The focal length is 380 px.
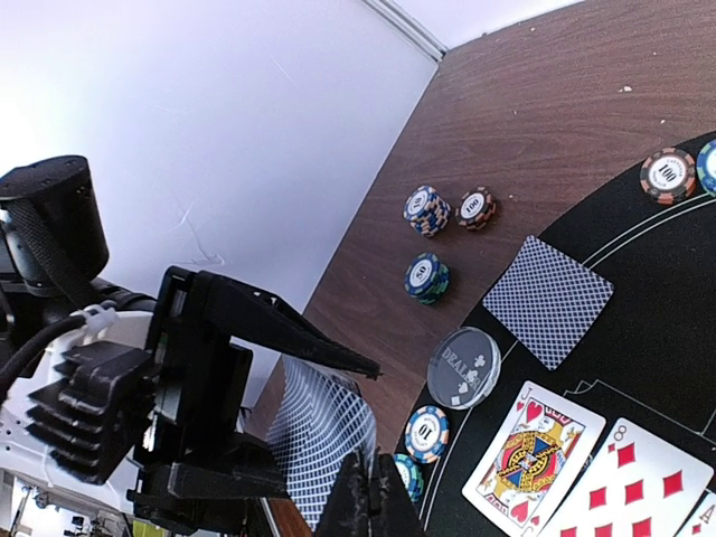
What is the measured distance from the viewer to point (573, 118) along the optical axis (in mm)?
278

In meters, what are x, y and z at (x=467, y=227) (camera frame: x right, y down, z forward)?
(0.091, -0.033, 0.325)

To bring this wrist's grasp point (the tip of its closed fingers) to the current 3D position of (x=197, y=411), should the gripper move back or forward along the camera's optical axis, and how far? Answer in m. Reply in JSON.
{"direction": "forward", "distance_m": 0.063}

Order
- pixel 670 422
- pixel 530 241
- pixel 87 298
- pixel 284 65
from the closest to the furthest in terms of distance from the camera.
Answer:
1. pixel 670 422
2. pixel 87 298
3. pixel 530 241
4. pixel 284 65

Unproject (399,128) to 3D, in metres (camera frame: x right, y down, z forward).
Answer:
(0.062, -0.233, 0.616)

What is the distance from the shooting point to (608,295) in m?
0.192

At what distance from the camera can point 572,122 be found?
27.8 centimetres

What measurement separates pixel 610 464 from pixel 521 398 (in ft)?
0.240

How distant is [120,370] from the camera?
8.8cm

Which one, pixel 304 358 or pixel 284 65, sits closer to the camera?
pixel 304 358

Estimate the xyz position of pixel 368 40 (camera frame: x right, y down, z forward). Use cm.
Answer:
(0.9, -38.0, 56.8)

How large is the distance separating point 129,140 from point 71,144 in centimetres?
9.1

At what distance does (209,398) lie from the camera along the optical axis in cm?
17.5

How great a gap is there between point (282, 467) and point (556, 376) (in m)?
0.162

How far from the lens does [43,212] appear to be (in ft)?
0.424

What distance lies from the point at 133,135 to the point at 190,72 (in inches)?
4.85

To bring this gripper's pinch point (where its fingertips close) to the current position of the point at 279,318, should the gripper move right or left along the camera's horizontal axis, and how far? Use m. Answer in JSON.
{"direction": "left", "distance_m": 0.037}

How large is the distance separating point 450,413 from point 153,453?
0.193 m

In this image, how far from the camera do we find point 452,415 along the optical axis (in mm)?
249

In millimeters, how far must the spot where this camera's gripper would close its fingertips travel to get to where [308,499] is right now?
50

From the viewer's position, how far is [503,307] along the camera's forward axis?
257mm

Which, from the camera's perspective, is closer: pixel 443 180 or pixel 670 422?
pixel 670 422

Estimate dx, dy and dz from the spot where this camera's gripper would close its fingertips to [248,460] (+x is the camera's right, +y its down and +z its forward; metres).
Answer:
(-0.061, 0.046, 0.080)

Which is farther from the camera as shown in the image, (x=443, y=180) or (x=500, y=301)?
(x=443, y=180)

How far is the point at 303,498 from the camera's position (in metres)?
0.125

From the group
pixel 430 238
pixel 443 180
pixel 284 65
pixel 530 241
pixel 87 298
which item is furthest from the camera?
pixel 284 65

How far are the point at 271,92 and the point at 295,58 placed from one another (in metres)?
0.070
